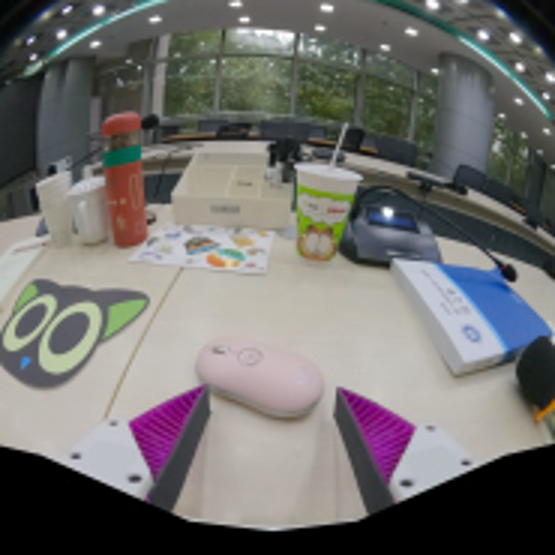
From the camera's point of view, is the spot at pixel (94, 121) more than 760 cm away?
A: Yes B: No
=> B
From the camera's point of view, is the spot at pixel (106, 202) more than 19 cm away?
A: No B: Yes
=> B
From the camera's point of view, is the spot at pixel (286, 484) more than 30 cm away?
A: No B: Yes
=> A
